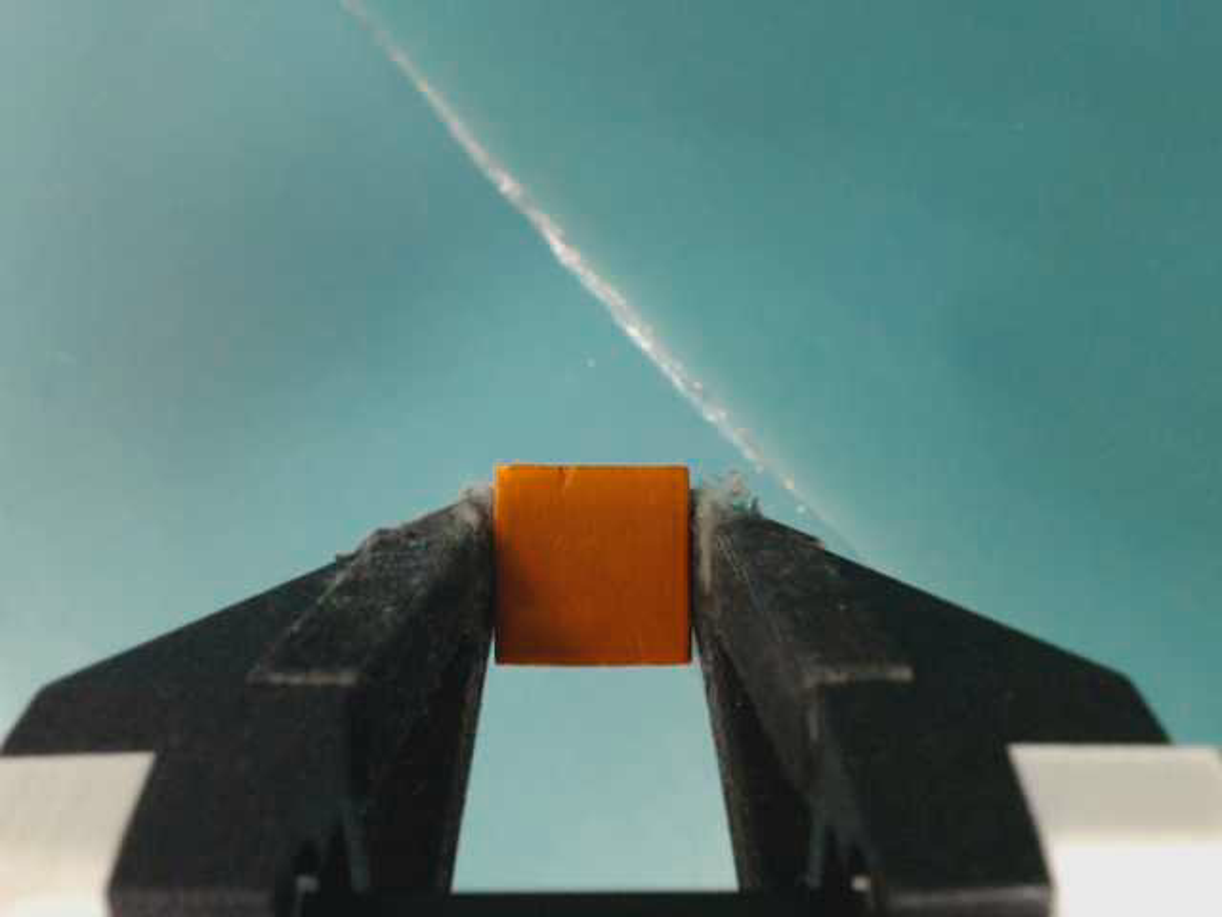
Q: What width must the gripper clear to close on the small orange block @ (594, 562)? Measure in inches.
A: 0.9 in
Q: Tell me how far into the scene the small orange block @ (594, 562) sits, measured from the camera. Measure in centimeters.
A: 14.0 cm
